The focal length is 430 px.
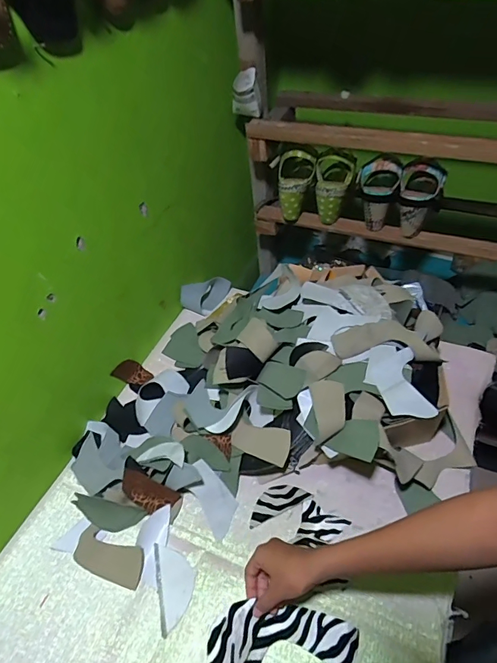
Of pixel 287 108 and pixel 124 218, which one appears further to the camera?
pixel 287 108

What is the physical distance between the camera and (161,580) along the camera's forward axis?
593 mm

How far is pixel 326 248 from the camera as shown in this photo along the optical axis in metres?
1.306

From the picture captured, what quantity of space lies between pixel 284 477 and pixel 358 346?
0.240 meters

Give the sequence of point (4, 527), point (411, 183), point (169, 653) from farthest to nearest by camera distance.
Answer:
point (411, 183), point (4, 527), point (169, 653)

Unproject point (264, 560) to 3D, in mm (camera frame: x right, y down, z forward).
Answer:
(20, 285, 529)

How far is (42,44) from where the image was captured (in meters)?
0.485

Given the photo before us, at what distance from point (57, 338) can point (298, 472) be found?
44.0cm

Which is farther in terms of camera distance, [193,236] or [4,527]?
[193,236]

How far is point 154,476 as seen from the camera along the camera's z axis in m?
0.650

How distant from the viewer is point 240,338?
2.293ft

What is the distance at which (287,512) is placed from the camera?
642mm

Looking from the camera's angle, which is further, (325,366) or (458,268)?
(458,268)

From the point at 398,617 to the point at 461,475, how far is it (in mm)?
233

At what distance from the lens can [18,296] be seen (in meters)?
0.598

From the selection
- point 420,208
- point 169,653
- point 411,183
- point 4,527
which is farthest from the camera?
point 411,183

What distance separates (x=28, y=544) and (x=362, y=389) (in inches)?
21.76

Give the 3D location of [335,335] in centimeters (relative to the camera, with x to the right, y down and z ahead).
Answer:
(14.2, 0.6, 69.4)

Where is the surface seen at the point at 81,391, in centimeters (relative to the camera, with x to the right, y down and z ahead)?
(-29.3, 10.5, 74.6)

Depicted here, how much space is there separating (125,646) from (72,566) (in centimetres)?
13.3

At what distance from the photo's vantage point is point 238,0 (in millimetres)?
727

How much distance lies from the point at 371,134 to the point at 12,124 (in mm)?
594

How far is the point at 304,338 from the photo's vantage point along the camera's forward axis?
703 millimetres
